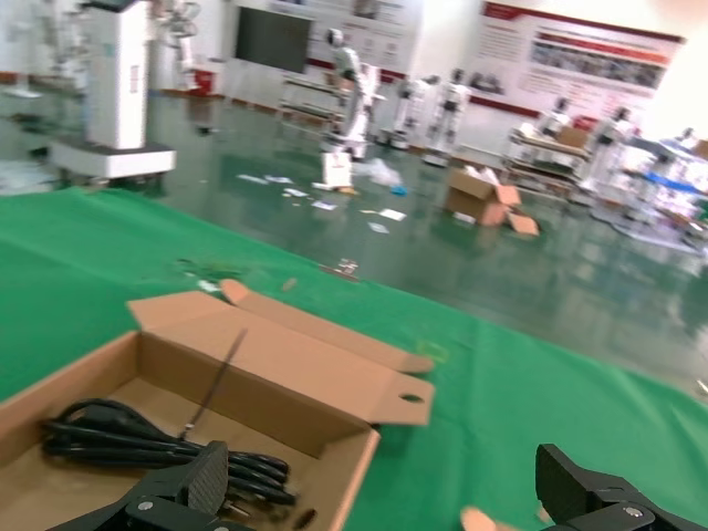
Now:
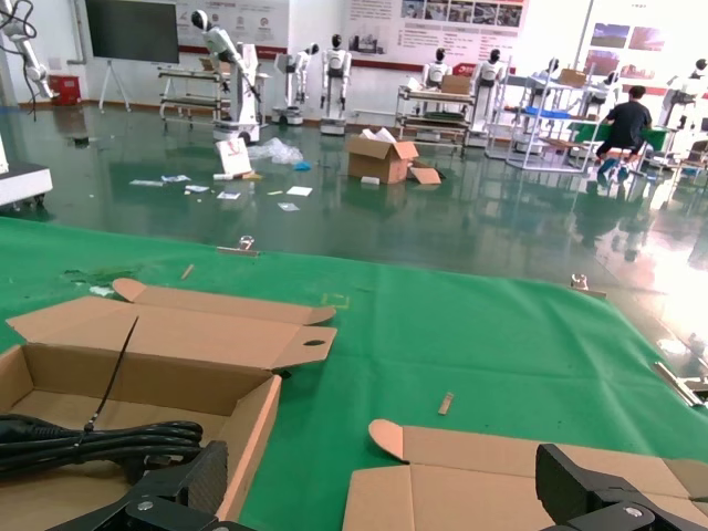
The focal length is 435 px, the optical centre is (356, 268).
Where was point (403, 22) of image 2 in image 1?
[529, 67]
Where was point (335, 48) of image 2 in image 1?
[455, 82]
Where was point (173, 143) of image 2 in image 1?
[282, 145]
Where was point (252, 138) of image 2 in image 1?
[356, 155]
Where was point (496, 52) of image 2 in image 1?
[624, 111]
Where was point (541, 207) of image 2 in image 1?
[642, 281]
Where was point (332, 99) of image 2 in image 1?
[442, 130]
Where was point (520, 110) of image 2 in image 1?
[638, 174]
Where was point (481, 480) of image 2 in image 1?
out of view
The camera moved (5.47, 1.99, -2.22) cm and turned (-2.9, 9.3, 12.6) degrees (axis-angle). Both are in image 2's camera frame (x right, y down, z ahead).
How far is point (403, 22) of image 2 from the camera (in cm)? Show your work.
Same point in image 1: (529, 67)
Lens distortion: small
Without the rotation = (529, 67) rotated by (2.9, -9.3, -12.6) degrees = (407, 24)
Disparity in x = 407 − 403 = 4 px, too small to triangulate
Depth by eye ≈ 521.5 cm
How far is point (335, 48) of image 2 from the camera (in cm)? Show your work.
Same point in image 1: (455, 82)
Lens distortion: small
Without the rotation = (455, 82) rotated by (2.9, -9.3, -12.6) degrees = (339, 49)
Disparity in x = 339 − 335 = 4 px, too small to triangulate
Depth by eye ≈ 534.8 cm
